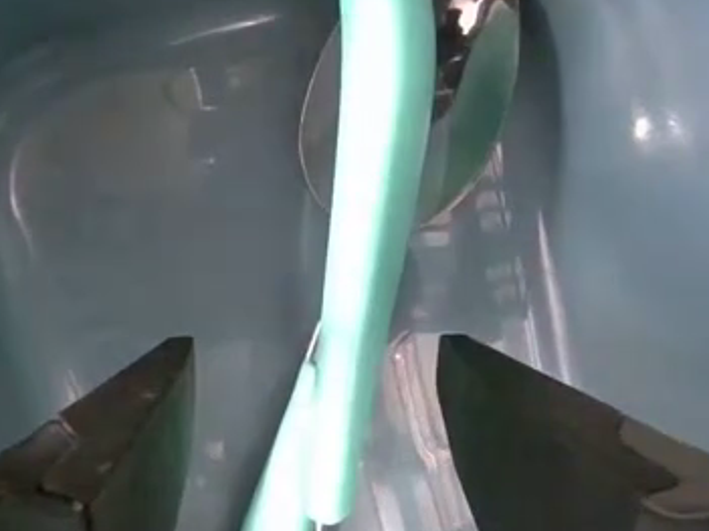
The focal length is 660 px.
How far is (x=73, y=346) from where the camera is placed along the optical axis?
141 mm

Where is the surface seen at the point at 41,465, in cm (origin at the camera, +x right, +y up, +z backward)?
(-3.0, -2.0, -6.0)

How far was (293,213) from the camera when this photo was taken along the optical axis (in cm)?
14.2

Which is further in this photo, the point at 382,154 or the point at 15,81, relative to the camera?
the point at 15,81

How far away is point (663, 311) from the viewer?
0.132 m

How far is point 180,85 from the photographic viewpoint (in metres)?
0.133

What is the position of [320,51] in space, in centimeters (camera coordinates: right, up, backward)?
(-0.7, 4.4, -13.4)

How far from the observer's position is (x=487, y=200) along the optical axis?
0.478ft

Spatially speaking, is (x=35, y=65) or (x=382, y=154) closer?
(x=382, y=154)

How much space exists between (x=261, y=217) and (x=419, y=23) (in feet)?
0.189

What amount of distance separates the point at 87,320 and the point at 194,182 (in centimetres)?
3.9

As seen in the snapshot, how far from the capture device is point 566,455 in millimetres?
74

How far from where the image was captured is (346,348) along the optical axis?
0.111 metres

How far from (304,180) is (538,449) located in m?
0.079

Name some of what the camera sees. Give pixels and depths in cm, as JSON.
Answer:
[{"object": "teal-handled spoon", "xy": [370, 231], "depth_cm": 10.5}]

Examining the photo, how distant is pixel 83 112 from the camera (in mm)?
131

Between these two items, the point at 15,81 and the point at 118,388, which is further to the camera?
the point at 15,81
